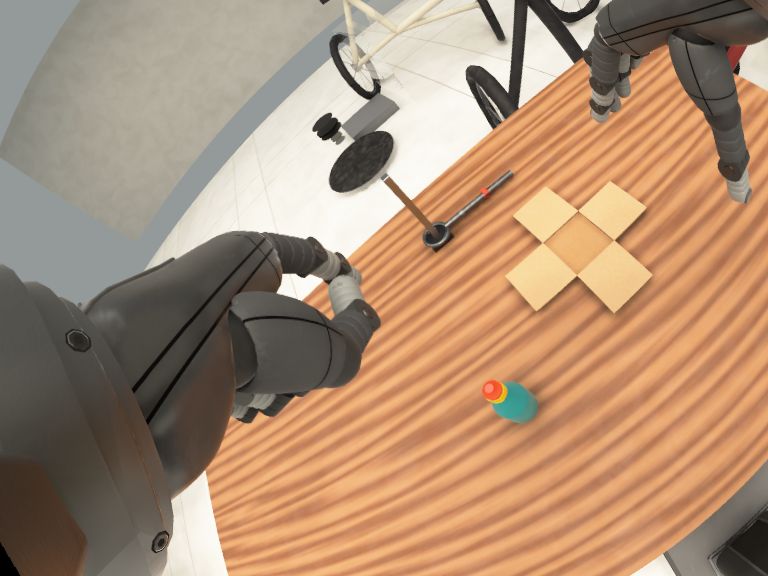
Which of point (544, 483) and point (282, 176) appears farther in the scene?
point (282, 176)

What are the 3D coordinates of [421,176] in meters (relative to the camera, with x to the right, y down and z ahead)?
(0.232, -0.690, 2.157)

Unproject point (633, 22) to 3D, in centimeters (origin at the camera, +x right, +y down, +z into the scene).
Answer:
(9.9, -10.5, 9.1)

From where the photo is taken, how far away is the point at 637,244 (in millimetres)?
543

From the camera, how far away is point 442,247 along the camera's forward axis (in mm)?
805

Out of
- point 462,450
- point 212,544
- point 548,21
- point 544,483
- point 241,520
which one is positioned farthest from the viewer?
point 212,544

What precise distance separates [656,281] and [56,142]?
8.777 m

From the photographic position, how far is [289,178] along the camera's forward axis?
10.591 ft

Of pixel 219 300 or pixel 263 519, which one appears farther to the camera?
pixel 263 519

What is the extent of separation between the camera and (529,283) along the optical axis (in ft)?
2.077

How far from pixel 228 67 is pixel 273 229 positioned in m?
4.983

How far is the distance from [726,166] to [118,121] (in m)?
8.093

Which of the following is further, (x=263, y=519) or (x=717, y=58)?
(x=263, y=519)

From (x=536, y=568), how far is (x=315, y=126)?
2.517 meters

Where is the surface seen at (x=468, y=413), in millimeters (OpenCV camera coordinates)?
(151, 225, 609)

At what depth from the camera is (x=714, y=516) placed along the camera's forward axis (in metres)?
0.541

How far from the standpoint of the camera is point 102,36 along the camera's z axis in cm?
400.2

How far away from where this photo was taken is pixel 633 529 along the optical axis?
0.361 m

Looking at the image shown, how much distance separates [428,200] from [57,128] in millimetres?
8135

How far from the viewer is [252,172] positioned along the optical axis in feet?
12.906

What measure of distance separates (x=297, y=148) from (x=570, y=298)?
11.285 feet

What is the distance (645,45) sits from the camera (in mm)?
97

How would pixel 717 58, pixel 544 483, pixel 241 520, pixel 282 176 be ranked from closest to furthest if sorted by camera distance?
pixel 717 58, pixel 544 483, pixel 241 520, pixel 282 176
